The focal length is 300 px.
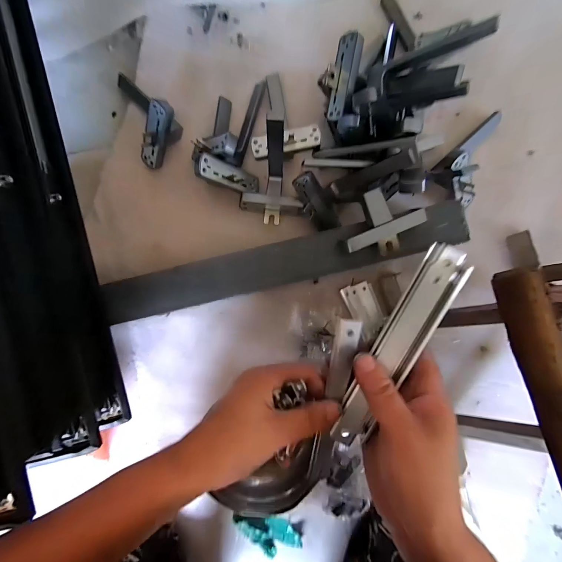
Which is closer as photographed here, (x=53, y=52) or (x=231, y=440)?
(x=231, y=440)

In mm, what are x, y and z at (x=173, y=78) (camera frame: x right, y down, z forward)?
(-169, -318, 463)

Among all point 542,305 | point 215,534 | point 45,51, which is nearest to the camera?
point 542,305

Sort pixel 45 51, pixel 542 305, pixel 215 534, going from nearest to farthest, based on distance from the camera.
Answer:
pixel 542 305 < pixel 45 51 < pixel 215 534

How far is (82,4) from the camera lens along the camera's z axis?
1.618ft

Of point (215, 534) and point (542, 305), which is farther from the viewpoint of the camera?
point (215, 534)

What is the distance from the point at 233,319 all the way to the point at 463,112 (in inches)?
19.33

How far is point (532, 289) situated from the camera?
20.2 cm

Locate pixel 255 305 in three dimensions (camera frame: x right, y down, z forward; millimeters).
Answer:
(-40, 39, 473)

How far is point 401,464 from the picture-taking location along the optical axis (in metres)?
0.191

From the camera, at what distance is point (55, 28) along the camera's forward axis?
454 millimetres

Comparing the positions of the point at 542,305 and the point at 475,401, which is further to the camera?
the point at 475,401

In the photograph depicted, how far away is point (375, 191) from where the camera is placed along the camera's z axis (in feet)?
1.101

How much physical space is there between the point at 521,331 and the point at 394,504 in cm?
14.7

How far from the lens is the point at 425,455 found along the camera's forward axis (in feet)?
0.615

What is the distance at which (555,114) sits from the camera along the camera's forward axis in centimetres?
44.9

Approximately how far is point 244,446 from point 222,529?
0.413m

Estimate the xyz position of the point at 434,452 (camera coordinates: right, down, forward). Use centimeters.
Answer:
(9.8, 11.0, 18.9)

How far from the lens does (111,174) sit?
46.0 cm

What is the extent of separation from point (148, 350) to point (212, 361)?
0.104m

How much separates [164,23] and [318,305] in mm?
507

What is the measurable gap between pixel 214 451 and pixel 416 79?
0.450 metres

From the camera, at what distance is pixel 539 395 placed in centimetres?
20.9
